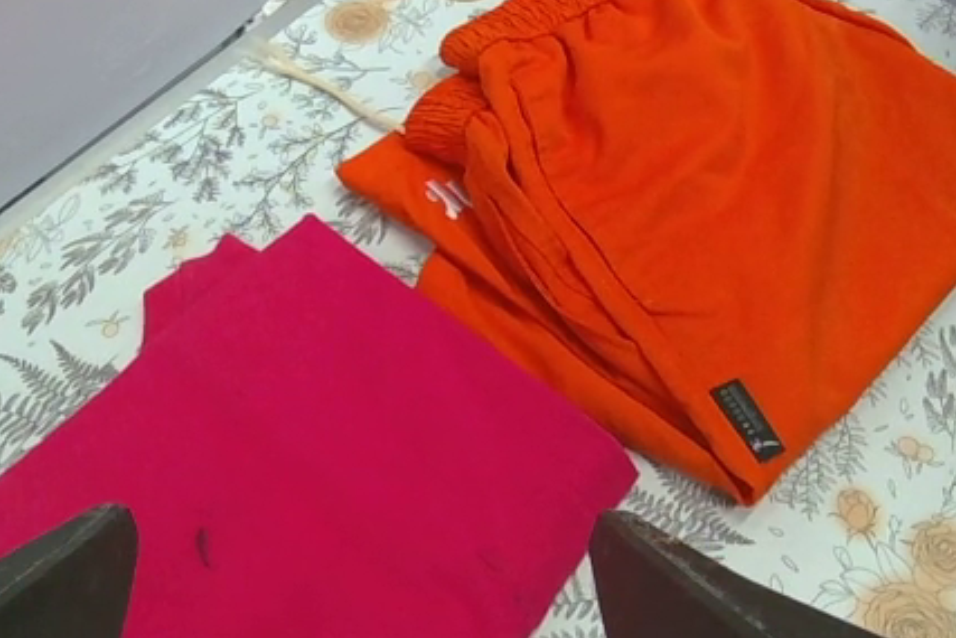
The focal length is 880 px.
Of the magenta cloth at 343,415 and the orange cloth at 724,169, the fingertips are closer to the magenta cloth.
